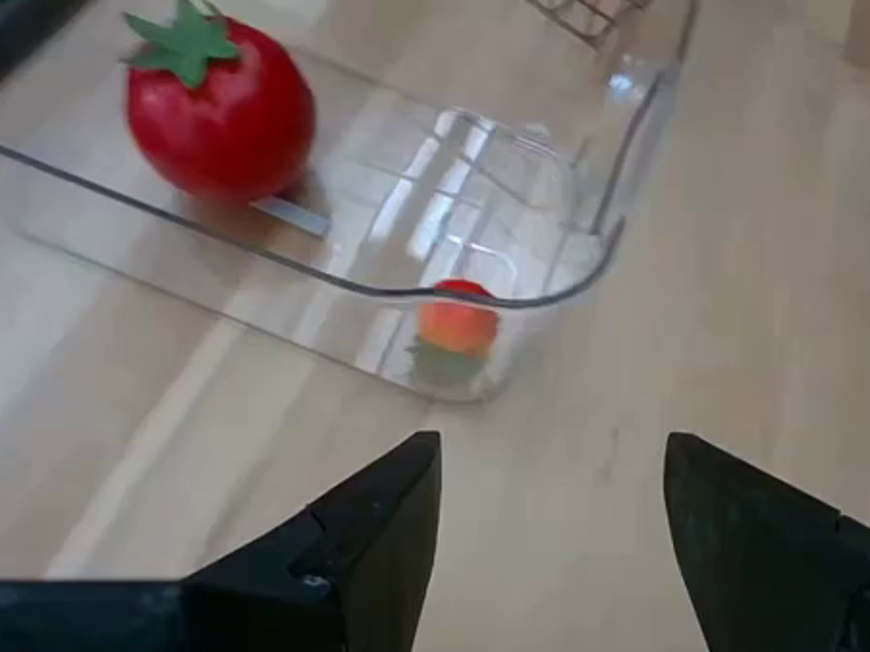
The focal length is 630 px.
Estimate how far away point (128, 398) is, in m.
0.235
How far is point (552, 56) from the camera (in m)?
0.346
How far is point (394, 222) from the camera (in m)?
0.286
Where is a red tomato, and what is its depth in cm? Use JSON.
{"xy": [222, 134], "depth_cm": 22.3}
